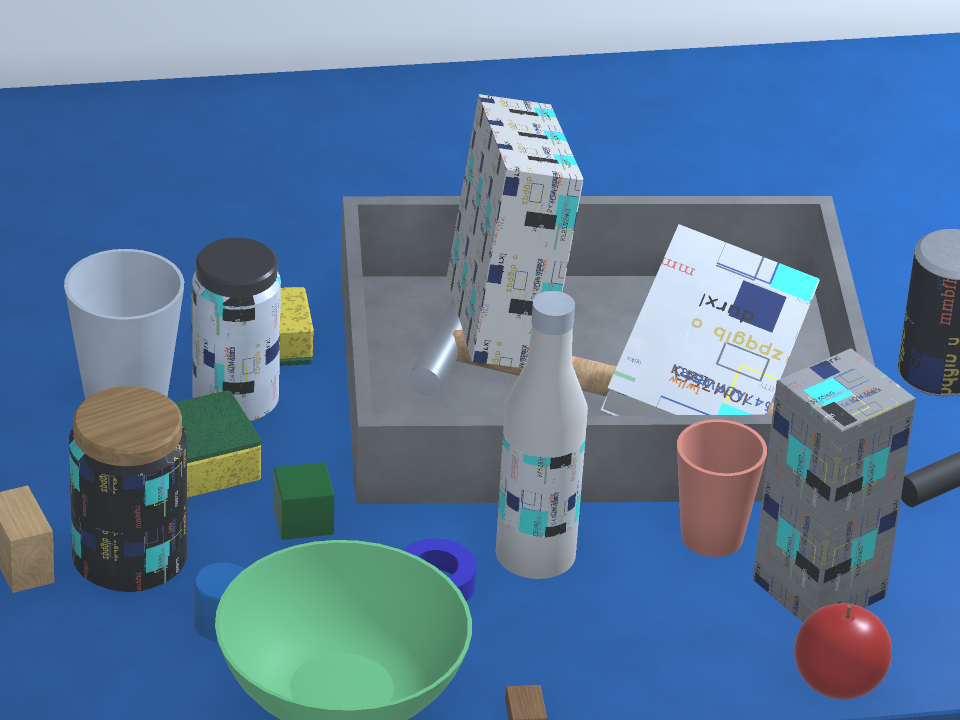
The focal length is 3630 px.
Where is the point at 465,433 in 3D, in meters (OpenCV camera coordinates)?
(-0.011, 0.055, 2.708)

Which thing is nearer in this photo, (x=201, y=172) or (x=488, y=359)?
(x=488, y=359)

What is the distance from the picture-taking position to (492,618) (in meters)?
2.646

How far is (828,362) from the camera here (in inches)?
102.30

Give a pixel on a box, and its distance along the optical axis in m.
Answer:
[511, 225], 2.711 m

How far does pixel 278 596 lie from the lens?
2.599 meters

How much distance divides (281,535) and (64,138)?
564 millimetres

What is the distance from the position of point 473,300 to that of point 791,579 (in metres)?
0.335

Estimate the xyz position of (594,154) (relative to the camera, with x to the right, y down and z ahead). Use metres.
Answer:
(0.099, -0.178, 3.134)

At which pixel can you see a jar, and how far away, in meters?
[237, 323], 2.748 meters

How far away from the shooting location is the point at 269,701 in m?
2.484

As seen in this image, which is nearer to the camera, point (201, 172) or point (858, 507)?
point (858, 507)

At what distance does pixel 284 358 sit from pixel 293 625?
0.329 meters

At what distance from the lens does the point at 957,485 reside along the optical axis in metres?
2.778

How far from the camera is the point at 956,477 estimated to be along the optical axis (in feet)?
9.094

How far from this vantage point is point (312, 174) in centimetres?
309.0

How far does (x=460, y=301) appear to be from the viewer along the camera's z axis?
2.848 metres

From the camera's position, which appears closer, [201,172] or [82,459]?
[82,459]

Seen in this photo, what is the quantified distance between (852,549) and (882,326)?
375 millimetres
